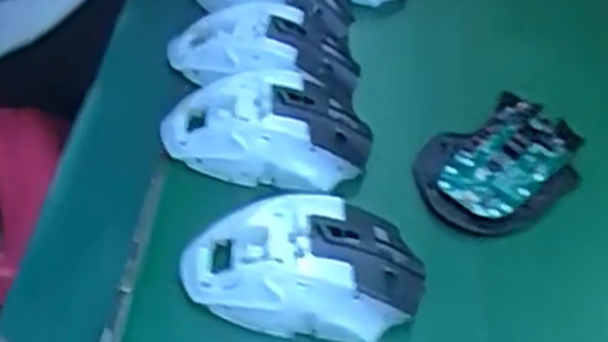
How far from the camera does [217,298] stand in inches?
16.27

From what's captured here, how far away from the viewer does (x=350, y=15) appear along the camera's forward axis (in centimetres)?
59.1

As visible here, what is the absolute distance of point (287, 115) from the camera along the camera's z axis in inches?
18.88

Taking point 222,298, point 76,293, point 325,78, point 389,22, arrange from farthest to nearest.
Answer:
point 389,22, point 325,78, point 76,293, point 222,298

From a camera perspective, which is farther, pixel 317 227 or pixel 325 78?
pixel 325 78

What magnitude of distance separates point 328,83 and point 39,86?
347 mm

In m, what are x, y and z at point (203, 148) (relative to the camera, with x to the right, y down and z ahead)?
(-0.055, -0.012, 0.476)

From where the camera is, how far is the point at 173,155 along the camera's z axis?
481 millimetres

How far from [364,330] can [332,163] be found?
104 millimetres

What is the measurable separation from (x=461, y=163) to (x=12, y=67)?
0.445m

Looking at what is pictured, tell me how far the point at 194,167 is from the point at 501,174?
178 mm

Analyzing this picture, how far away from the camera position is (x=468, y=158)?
51.0 centimetres

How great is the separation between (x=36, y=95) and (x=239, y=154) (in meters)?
0.370

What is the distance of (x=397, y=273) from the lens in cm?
43.8

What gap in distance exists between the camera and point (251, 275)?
412 mm

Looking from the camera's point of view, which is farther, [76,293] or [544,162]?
[544,162]

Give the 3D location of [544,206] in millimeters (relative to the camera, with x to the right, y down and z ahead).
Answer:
(138, 20, 513)

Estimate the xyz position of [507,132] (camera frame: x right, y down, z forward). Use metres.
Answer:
(0.122, -0.023, 0.531)

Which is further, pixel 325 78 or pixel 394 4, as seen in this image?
pixel 394 4

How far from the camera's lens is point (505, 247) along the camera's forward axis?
49.3cm

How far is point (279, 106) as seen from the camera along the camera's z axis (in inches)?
18.74

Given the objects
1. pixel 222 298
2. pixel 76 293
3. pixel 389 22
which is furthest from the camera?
pixel 389 22

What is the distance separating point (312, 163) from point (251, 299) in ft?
0.322
